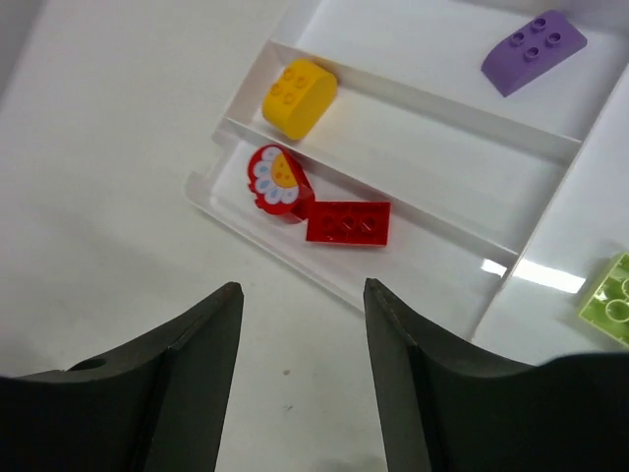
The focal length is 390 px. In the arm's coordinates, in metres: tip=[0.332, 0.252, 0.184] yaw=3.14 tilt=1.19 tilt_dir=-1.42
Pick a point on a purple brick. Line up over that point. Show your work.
Purple brick: pixel (548, 39)
Where the gripper would land: (384, 319)
Offset right in the picture ≈ 0.132 m
Offset up in the picture ≈ 0.179 m
Picture right, in the arm's axes = (cos(yaw), sin(yaw)) = (cos(3.14), sin(3.14)) = (-1.000, 0.002)
Picture up, in the arm's axes = (-sin(yaw), cos(yaw)) = (-0.002, -1.000)
Move = offset right × picture right + offset up × picture up = 0.132 × (-1.000, 0.002) + 0.179 × (-0.002, -1.000) = (-0.132, -0.179) m
New position = tip + move = (0.332, 0.252) + (-0.132, -0.179) = (0.200, 0.073) m
Length of the move = √((-0.132)² + (-0.179)²) = 0.222 m
Already lined up (within 0.02 m)? 0.222 ≥ 0.02, so no
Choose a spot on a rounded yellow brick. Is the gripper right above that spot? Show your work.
Rounded yellow brick: pixel (296, 110)
Where the gripper would land: (384, 319)
Offset right in the picture ≈ -0.053 m
Offset up in the picture ≈ 0.164 m
Picture right, in the arm's axes = (cos(yaw), sin(yaw)) = (cos(3.14), sin(3.14)) = (-1.000, 0.002)
Picture up, in the arm's axes = (-sin(yaw), cos(yaw)) = (-0.002, -1.000)
Move = offset right × picture right + offset up × picture up = -0.053 × (-1.000, 0.002) + 0.164 × (-0.002, -1.000) = (0.053, -0.164) m
New position = tip + move = (0.332, 0.252) + (0.053, -0.164) = (0.385, 0.088) m
Length of the move = √(0.053² + (-0.164)²) = 0.172 m
Lined up (within 0.02 m)? 0.172 ≥ 0.02, so no
